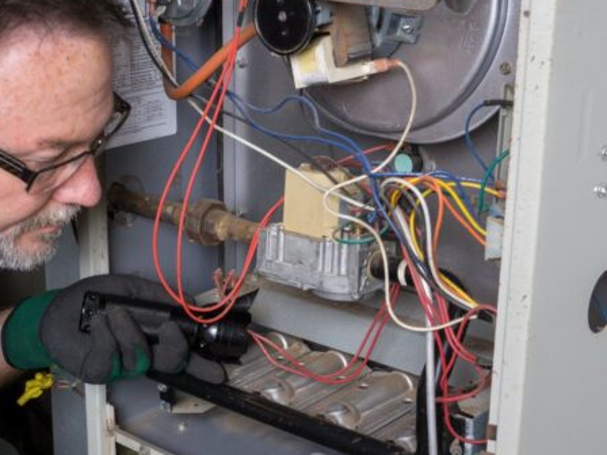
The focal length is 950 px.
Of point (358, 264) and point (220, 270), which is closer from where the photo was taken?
point (358, 264)

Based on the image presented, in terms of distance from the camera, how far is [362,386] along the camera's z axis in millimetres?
1162

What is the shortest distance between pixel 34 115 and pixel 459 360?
1.84 ft

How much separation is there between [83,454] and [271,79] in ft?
2.09

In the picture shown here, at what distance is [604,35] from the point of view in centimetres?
76

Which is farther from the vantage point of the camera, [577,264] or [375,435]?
[375,435]

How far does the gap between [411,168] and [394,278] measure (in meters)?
0.14

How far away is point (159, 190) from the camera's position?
1.34 meters

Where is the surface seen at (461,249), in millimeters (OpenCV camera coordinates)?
(189, 27, 1159)

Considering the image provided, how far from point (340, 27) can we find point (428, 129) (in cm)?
16

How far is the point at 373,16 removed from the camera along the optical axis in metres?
1.02

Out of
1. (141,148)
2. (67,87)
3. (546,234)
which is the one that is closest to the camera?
(546,234)

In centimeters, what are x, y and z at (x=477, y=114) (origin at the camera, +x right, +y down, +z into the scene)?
(18, -12, 103)

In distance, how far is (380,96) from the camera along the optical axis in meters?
1.08

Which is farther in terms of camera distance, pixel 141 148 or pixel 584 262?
pixel 141 148

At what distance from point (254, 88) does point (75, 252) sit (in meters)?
0.35

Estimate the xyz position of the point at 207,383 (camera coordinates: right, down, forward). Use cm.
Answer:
(-12, 19, 116)

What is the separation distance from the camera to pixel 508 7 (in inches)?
38.5

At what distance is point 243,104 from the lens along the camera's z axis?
1.30 meters

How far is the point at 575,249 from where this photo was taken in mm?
798

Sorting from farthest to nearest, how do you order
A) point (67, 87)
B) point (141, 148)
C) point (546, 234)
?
1. point (141, 148)
2. point (67, 87)
3. point (546, 234)

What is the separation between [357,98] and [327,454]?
45cm

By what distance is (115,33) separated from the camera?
1.05m
